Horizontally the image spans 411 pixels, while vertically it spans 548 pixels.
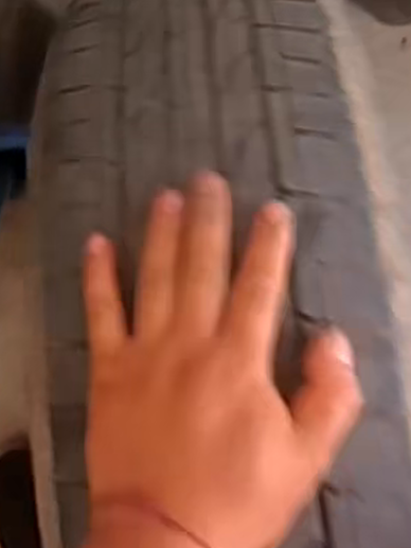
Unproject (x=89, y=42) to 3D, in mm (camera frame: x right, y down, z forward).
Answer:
(-73, -146, 503)

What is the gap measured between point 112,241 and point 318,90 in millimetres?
143

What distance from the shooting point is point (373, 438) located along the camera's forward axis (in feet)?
1.368

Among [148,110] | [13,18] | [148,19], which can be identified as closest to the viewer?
[148,110]

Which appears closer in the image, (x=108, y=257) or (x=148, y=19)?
(x=108, y=257)

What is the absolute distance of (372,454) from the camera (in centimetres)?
41.7

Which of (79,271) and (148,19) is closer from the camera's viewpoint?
(79,271)

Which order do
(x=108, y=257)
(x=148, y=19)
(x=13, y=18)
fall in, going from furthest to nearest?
(x=13, y=18)
(x=148, y=19)
(x=108, y=257)

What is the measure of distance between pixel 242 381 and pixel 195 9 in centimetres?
25.0

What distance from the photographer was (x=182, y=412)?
0.380 metres

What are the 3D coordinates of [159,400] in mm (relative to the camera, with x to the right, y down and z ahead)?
(-22, 55, 384)

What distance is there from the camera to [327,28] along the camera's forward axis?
487mm

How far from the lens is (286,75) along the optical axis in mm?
460

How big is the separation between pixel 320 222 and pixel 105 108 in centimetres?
13.9

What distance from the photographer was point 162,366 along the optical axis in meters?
0.389

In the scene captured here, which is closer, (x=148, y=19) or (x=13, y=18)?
(x=148, y=19)

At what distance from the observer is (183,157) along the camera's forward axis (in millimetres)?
447

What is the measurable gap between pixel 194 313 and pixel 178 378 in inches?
1.23

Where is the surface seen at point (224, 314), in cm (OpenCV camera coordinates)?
(0.8, 1.7, 39.6)

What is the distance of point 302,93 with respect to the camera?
455 mm

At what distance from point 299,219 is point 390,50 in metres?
0.676

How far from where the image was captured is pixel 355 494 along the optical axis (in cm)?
41.8

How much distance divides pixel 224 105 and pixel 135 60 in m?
0.068
